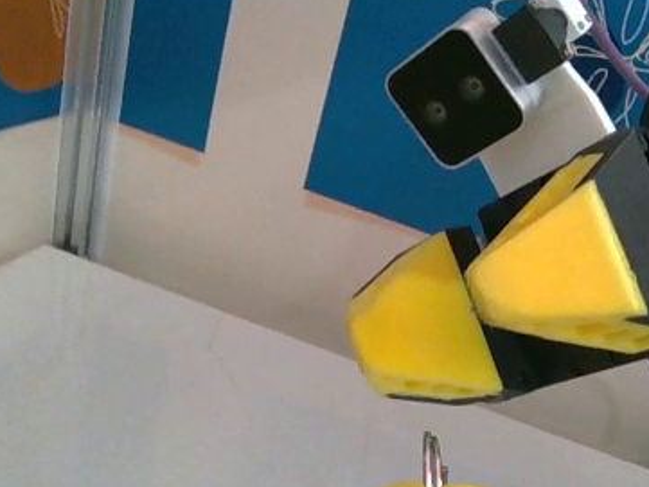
Can you tell me whether the spot at pixel column 380, row 121 or the spot at pixel column 475, row 108 is closer to the camera? Answer: the spot at pixel column 475, row 108
Can you tell me whether the spot at pixel column 0, row 344 or the spot at pixel column 204, row 245 is closer to the camera? Answer: the spot at pixel column 0, row 344
Can you tell me whether the spot at pixel column 114, row 442 or the spot at pixel column 0, row 105 is closer to the camera? Answer: the spot at pixel column 114, row 442
how far is it the spot at pixel column 40, row 460 to the spot at pixel column 0, row 344
Give it in centimetres. Answer: 14.2 cm
Tell me how far into the scene the spot at pixel column 40, row 460 sits, measured from the camera. Give it in centimetres. Answer: 50.7 cm
Quick check: how far is the spot at pixel column 204, row 245 from the spot at pixel column 475, row 108 in centimetres? Answer: 58.3 cm
Estimate, in the real 3D scene, the distance from the spot at pixel column 114, row 442 to the spot at pixel column 0, row 105. Give it in centimetres. Answer: 32.8 cm
